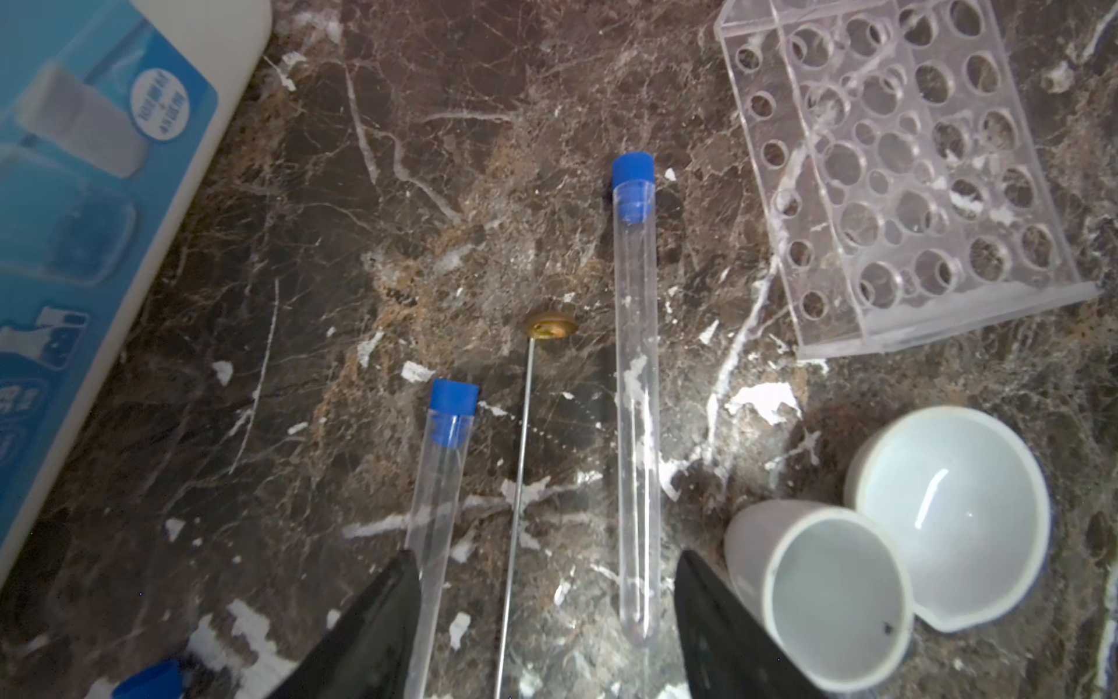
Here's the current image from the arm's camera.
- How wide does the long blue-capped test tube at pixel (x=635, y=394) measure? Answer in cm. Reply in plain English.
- A grasp on the long blue-capped test tube at pixel (x=635, y=394) requires a jaw opening of about 1.6 cm.
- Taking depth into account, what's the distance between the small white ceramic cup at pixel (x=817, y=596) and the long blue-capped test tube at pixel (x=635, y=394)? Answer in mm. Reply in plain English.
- A string stretched from the small white ceramic cup at pixel (x=817, y=596) to the long blue-capped test tube at pixel (x=635, y=394) would measure 82 mm.
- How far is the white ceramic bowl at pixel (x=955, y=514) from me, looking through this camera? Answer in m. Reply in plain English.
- From the lens, the white ceramic bowl at pixel (x=955, y=514) is about 0.136 m away.
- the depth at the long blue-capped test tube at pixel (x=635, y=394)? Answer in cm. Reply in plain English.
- The long blue-capped test tube at pixel (x=635, y=394) sits 14.6 cm from the camera.
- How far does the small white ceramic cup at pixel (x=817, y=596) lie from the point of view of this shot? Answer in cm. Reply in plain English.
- In camera coordinates, the small white ceramic cup at pixel (x=817, y=596) has a depth of 12.6 cm.
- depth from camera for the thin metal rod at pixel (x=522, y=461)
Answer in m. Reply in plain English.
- In camera coordinates, the thin metal rod at pixel (x=522, y=461) has a depth of 0.141 m.
